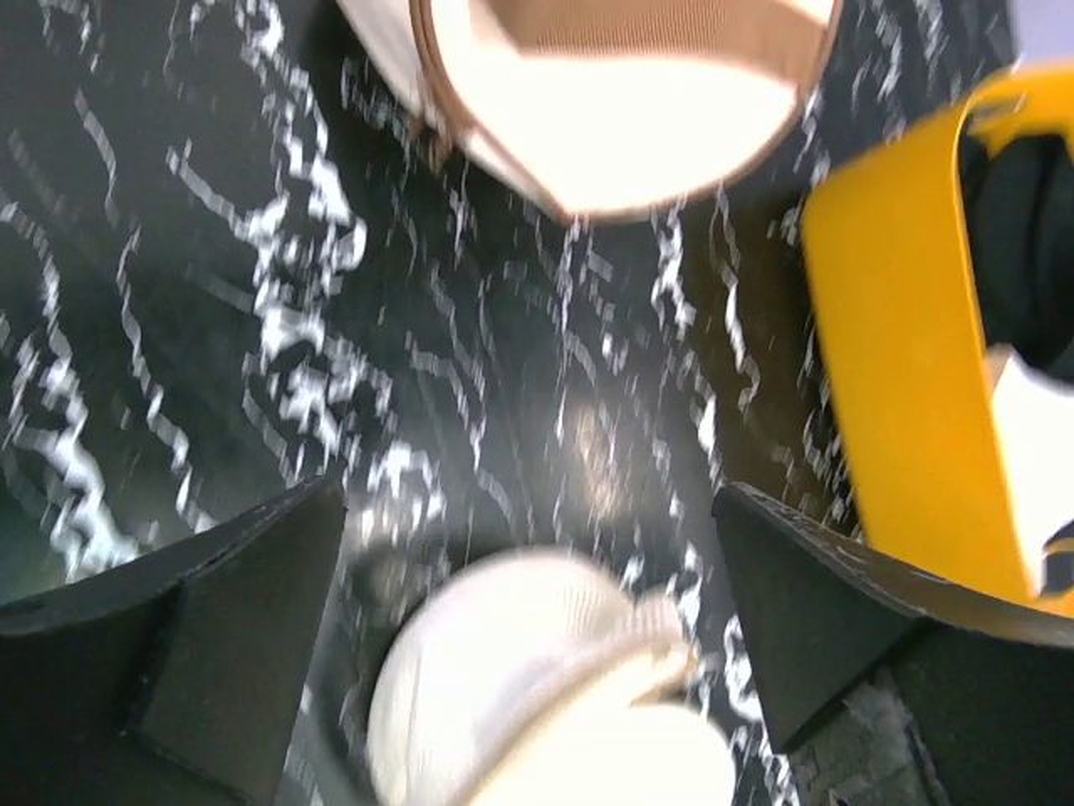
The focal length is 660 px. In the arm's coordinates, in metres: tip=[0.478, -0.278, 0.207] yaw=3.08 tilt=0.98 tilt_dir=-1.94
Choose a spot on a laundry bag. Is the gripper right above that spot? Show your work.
Laundry bag: pixel (606, 108)
Where the gripper would land: (373, 462)
Error right in the image: about 0.054 m
Error up in the image: about 0.131 m
Image right, in the arm's axes = (cos(yaw), sin(yaw)) = (cos(3.08), sin(3.08)) = (-0.998, 0.062)
Image up, in the arm's axes = (-sin(yaw), cos(yaw)) = (-0.062, -0.998)
Move = error right * image right + error up * image up = 0.054 * (-0.998, 0.062) + 0.131 * (-0.062, -0.998) = (-0.062, -0.127) m
New position = tip + move = (0.478, -0.278) + (-0.062, -0.127) = (0.416, -0.405) m
Distance to move = sqrt((-0.062)^2 + (-0.127)^2) = 0.141 m
Lined up (within 0.02 m)? 0.141 >= 0.02, so no
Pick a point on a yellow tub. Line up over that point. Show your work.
Yellow tub: pixel (890, 269)
Where the gripper would land: (373, 462)
Error right in the image: about 0.267 m
Error up in the image: about 0.110 m
Image right, in the arm's axes = (cos(yaw), sin(yaw)) = (cos(3.08), sin(3.08)) = (-0.998, 0.062)
Image up, in the arm's axes = (-sin(yaw), cos(yaw)) = (-0.062, -0.998)
Move = error right * image right + error up * image up = 0.267 * (-0.998, 0.062) + 0.110 * (-0.062, -0.998) = (-0.273, -0.093) m
New position = tip + move = (0.478, -0.278) + (-0.273, -0.093) = (0.205, -0.371) m
Distance to move = sqrt((-0.273)^2 + (-0.093)^2) = 0.288 m
Lined up to begin with (within 0.02 m)? 0.288 >= 0.02, so no
